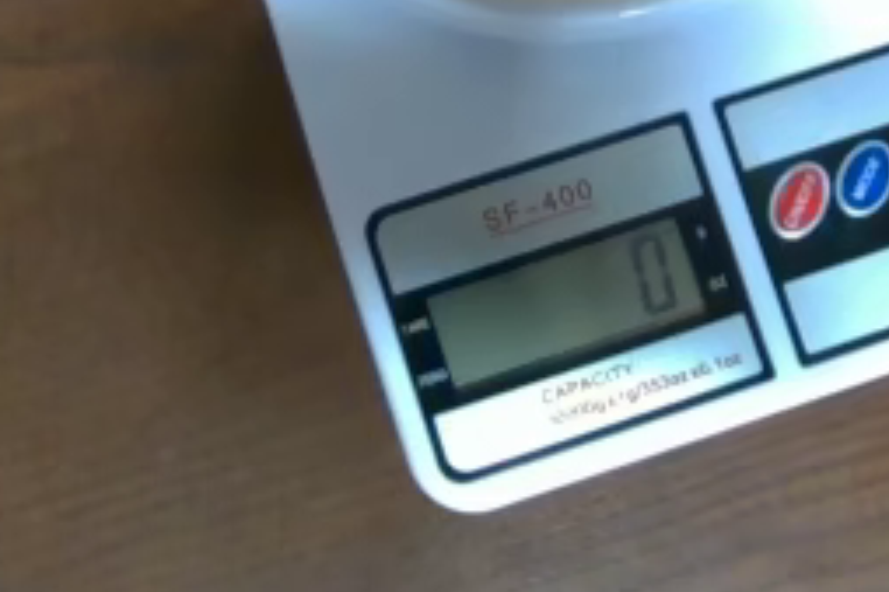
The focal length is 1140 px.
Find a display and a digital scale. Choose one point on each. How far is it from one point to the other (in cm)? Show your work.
Display: at (614, 288), depth ≈ 22.4 cm
Digital scale: at (705, 204), depth ≈ 22.5 cm
Gap across the image ≈ 2.5 cm
Depth gap = 22.5 − 22.4 = 0.1 cm
Distance = √(gap across the image² + depth gap²) = √(2.5² + 0.1²) = 2.5 cm
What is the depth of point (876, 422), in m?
0.235
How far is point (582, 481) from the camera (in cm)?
23.3
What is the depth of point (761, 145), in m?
0.227
